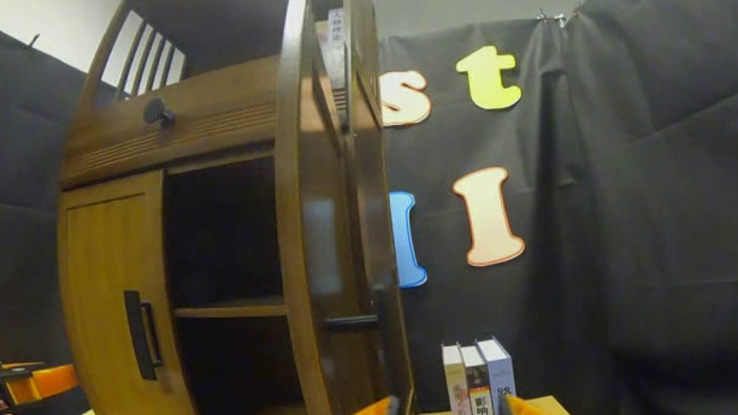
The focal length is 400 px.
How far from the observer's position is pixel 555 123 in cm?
99.2

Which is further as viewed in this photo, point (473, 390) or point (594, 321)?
point (594, 321)

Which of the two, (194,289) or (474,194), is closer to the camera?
(194,289)

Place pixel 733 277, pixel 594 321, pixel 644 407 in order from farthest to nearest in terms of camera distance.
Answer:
pixel 594 321, pixel 644 407, pixel 733 277

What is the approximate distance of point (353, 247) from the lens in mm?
437

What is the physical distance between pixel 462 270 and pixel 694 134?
69.5 centimetres

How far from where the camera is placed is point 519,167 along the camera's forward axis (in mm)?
1012

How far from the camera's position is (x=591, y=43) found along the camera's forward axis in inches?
33.49

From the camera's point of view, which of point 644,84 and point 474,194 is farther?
point 474,194

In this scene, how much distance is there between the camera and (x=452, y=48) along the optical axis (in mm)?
1226

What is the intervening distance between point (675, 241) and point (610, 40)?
610 millimetres

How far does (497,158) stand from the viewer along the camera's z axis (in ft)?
3.437

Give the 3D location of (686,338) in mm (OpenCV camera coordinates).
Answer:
(556, 269, 478)

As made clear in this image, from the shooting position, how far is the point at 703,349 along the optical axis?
432mm

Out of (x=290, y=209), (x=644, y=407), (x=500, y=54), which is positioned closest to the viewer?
(x=290, y=209)

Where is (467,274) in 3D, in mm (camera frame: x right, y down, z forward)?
(262, 206, 997)

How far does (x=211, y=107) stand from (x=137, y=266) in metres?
0.268

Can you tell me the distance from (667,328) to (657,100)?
53.2cm

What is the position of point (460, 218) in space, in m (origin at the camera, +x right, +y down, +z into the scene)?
(0.252, 0.034, 1.045)

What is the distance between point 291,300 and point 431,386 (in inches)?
35.40

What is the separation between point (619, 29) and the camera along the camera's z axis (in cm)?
71.4

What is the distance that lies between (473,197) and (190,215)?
745mm

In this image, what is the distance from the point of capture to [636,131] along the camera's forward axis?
67.6cm
